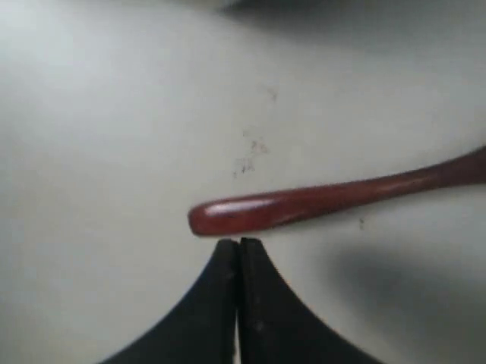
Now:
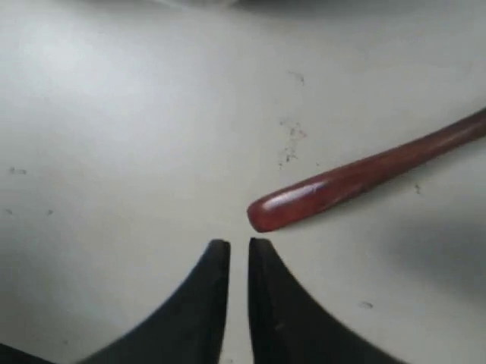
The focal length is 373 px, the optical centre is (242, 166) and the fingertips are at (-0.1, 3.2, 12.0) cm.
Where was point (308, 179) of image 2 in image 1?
[258, 194]
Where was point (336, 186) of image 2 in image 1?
[284, 206]
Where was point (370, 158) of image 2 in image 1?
[322, 185]
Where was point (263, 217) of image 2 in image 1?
[205, 222]
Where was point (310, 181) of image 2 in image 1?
[260, 197]
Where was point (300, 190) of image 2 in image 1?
[248, 203]
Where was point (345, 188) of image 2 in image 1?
[293, 210]
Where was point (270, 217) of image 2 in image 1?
[212, 223]
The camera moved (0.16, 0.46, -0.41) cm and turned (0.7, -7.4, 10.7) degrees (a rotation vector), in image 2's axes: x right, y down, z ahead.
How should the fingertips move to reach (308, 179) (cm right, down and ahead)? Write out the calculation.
Same point in image 1: (258, 194)
Lens distortion: small
Corrected for the turn = (258, 194) rotated by (-0.7, 7.4, -10.7) degrees = (312, 191)
Parallax in y = 191 - 179 = 12 px
Pixels from centre = 191 - 166 = 25 px
Depth = (focal length * move down - pixels from centre * move ahead) / parallax = (373 * 0.46 - 25 * (-0.41)) / 12 = (171.58 - (-10.25)) / 12 = 181.83 / 12 = 15.2 cm
Right of the camera = (x - centre x) * depth / focal length = (308 - 242) * 15.2 / 373 = 2.7 cm
Down from the camera = (y - centre y) * depth / focal length = (179 - 166) * 15.2 / 373 = 0.5 cm
Offset = (right, down, depth) - fingertips = (2.7, 0.5, 15.2) - (-0.1, 3.2, 12.0) = (2.8, -2.7, 3.2) cm
Between the fingers? no
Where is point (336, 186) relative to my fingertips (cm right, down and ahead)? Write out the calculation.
Same point in image 1: (284, 206)
Lens distortion: small
Corrected for the turn = (284, 206) rotated by (-0.7, 7.4, -10.7) degrees = (341, 198)
Parallax in y = 198 - 186 = 12 px
Pixels from centre = 198 - 166 = 32 px
Depth = (focal length * move down - pixels from centre * move ahead) / parallax = (373 * 0.46 - 32 * (-0.41)) / 12 = (171.58 - (-13.12)) / 12 = 184.7 / 12 = 15.4 cm
Right of the camera = (x - centre x) * depth / focal length = (336 - 242) * 15.4 / 373 = 3.9 cm
Down from the camera = (y - centre y) * depth / focal length = (186 - 166) * 15.4 / 373 = 0.8 cm
Offset = (right, down, depth) - fingertips = (3.9, 0.8, 15.4) - (-0.1, 3.2, 12.0) = (4.0, -2.4, 3.4) cm
Between the fingers? no
